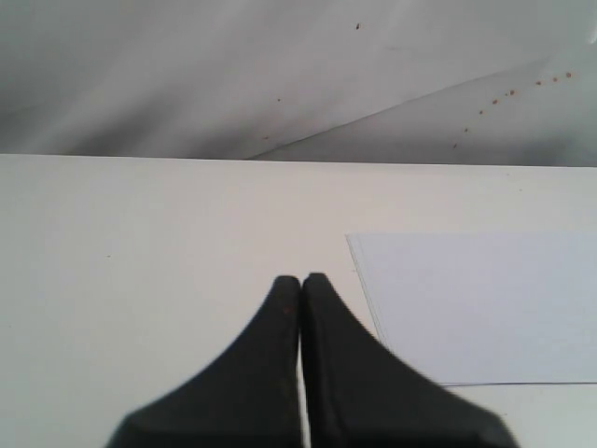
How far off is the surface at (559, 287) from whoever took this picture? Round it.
About 47 cm.
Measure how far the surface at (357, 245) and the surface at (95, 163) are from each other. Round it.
42 cm
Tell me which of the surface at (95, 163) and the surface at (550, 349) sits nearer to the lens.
Should be the surface at (550, 349).
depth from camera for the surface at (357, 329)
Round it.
The depth is 9 cm.
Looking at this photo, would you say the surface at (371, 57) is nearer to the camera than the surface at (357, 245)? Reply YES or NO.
NO.
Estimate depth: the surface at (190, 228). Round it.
54 cm.
